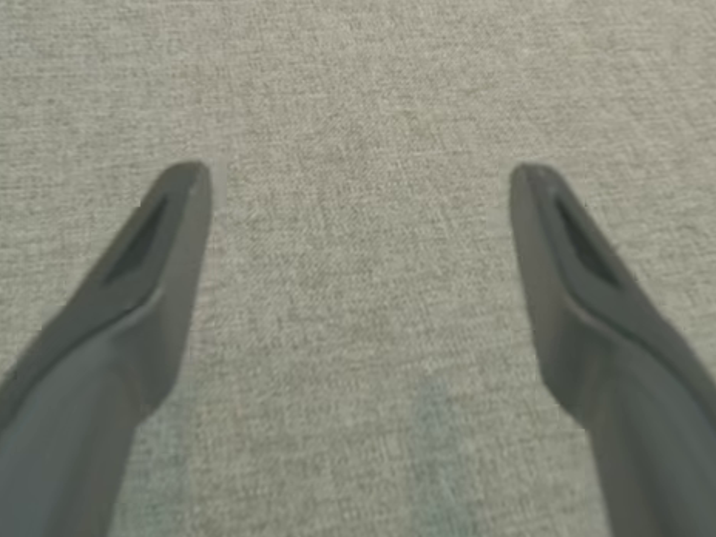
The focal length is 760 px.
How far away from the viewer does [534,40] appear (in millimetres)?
194

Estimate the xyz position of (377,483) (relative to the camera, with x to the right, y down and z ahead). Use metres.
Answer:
(0.003, 0.036, 0.134)

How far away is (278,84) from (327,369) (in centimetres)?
6.9

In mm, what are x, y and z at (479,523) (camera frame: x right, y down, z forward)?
(20, 42, 134)

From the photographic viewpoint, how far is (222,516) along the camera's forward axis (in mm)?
128

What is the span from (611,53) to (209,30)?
10.6cm

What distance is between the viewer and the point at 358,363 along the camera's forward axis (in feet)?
0.469

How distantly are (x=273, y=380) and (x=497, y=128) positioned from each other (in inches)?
3.15

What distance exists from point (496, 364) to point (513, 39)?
0.090 metres

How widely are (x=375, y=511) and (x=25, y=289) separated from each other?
0.073 meters

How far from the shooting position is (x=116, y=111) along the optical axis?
0.528ft

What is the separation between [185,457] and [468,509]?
48mm

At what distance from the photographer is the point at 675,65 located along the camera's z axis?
198 mm

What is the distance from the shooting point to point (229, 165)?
0.159 m

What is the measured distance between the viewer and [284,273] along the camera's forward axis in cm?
14.9

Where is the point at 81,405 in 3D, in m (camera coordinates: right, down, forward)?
(-0.027, 0.013, 0.076)

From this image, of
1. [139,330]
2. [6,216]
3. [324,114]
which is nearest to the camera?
[139,330]

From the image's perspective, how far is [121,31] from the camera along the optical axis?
173 mm

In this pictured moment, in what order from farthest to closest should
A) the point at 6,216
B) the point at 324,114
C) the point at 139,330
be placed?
the point at 324,114 → the point at 6,216 → the point at 139,330

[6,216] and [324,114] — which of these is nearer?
[6,216]

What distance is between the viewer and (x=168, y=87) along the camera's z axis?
166 millimetres

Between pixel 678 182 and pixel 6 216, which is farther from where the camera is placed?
pixel 678 182
